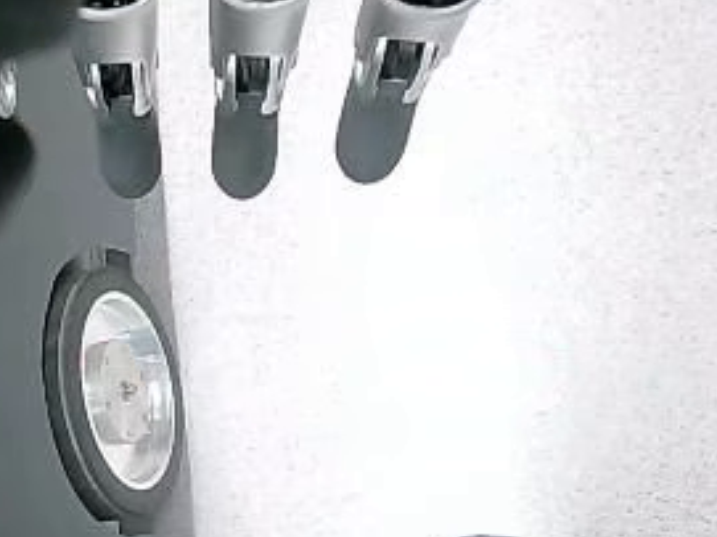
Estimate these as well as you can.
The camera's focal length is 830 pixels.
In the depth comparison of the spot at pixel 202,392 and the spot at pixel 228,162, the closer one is the spot at pixel 228,162.
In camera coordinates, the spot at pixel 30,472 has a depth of 0.429 m.
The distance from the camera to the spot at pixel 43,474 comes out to 0.441 m.
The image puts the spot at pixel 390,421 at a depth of 0.640 m.
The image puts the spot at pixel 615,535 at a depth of 0.604 m.
